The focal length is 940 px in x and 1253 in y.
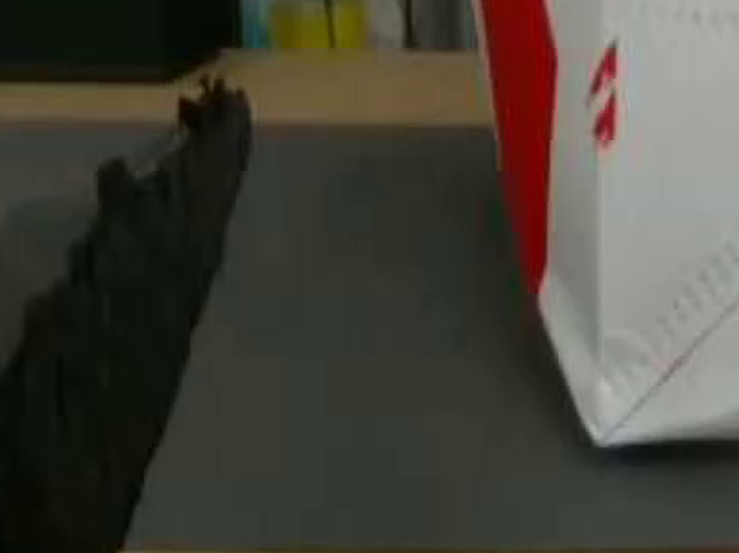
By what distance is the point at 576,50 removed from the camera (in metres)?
0.257

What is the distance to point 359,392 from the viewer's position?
0.329 metres

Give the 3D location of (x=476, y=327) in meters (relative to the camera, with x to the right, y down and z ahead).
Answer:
(0.043, 0.015, 0.361)

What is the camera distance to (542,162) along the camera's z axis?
280mm

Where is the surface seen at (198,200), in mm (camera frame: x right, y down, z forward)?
(-19, -7, 115)

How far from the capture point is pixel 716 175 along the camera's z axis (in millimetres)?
246

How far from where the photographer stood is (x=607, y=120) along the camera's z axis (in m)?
0.252

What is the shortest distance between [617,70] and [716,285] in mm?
54

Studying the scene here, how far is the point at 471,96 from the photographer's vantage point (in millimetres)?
689

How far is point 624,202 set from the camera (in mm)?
254

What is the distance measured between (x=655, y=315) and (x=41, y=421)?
20.3cm

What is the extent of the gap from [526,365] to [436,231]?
12.6 centimetres

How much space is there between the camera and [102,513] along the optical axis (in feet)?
0.312

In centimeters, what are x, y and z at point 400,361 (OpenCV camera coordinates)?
(1.3, 2.3, 34.4)

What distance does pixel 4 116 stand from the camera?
67.2cm
